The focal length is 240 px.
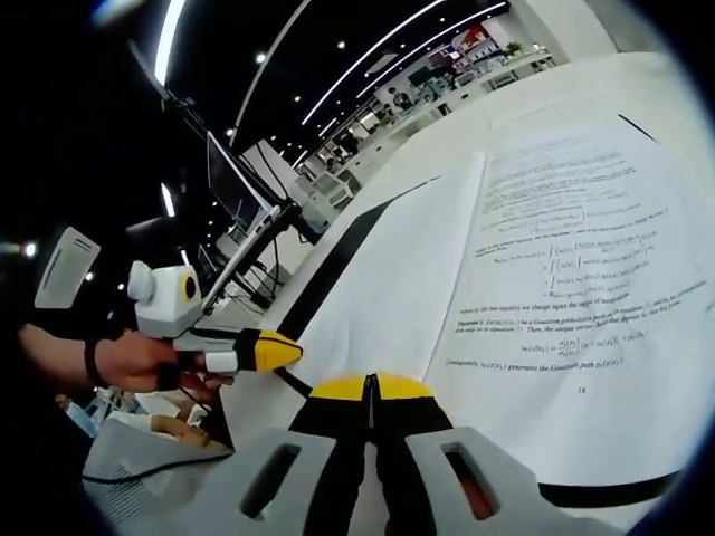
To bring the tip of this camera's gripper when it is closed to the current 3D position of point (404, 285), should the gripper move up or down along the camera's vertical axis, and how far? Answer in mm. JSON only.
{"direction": "up", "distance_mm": 53}

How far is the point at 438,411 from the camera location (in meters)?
0.074

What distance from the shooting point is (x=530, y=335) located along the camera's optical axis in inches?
3.14

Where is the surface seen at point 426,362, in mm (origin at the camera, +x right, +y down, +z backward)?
(30, 46, -113)

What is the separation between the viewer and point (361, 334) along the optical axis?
0.575 ft

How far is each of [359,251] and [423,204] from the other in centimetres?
10.6

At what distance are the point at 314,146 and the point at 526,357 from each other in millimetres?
5769

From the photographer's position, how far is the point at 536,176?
14.0 cm

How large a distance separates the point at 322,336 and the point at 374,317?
0.069 meters

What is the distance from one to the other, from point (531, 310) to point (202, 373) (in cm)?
26.7

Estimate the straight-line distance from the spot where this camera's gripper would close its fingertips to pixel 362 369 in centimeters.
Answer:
2.1

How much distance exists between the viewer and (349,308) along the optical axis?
22.0cm

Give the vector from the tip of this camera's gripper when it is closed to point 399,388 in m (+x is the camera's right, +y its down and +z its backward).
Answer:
(0.010, -0.012, 0.032)

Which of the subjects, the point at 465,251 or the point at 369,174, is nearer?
the point at 465,251

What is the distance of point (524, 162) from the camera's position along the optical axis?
0.165m

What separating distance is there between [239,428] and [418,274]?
0.274 m

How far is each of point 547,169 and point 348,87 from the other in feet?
19.598

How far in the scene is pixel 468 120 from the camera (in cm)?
47.6

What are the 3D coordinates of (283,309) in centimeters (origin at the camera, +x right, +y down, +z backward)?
(-14.6, 6.3, -39.1)

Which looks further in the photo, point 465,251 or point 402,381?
point 465,251

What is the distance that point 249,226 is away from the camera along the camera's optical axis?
604mm

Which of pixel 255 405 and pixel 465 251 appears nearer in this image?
pixel 465 251

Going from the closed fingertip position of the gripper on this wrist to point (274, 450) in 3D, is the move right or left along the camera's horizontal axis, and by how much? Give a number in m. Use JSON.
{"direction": "left", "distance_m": 0.029}

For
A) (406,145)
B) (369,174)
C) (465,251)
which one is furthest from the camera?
(369,174)

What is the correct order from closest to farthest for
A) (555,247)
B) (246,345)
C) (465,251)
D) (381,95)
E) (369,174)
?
(555,247), (465,251), (246,345), (369,174), (381,95)

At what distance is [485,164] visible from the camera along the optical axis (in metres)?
0.218

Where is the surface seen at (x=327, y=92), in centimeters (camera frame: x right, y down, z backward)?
(-87.1, -406.9, -409.2)
